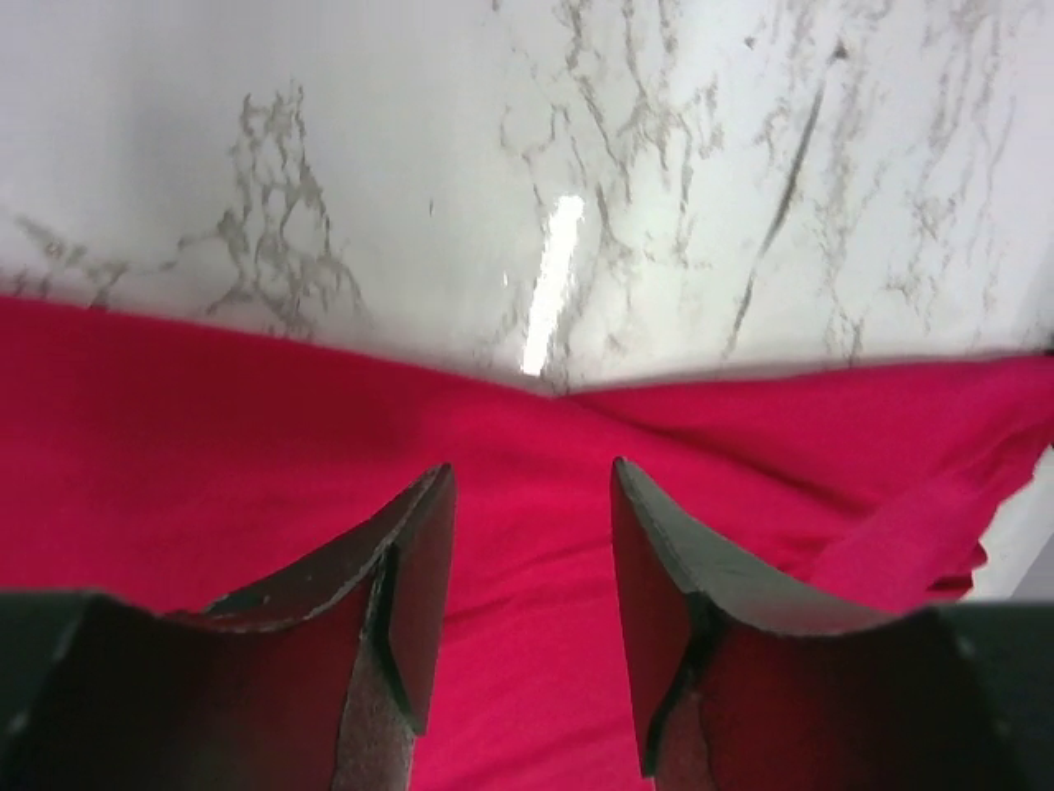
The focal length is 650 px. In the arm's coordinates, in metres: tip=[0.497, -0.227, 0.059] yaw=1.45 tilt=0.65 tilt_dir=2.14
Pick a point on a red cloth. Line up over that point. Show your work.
Red cloth: at (177, 457)
Spot straight below the gripper: (470, 419)
Gap right in the image ≈ -0.069 m
Gap up in the image ≈ 0.010 m (as if seen from straight overhead; perspective puts the point's pixel below the landing spot)
Image right, in the arm's axes = (cos(yaw), sin(yaw)) = (cos(1.45), sin(1.45)) = (0.121, 0.993)
Image up, in the arm's axes = (-sin(yaw), cos(yaw)) = (-0.993, 0.121)
Move = gap right · image right + gap up · image up = -0.069 · (0.121, 0.993) + 0.010 · (-0.993, 0.121) = (-0.018, -0.067) m
Target = tip + move = (0.497, -0.227) + (-0.018, -0.067) = (0.479, -0.294) m
Length of the move = √((-0.018)² + (-0.067)²) = 0.069 m
Lined up already (within 0.02 m)? 0.069 ≥ 0.02, so no
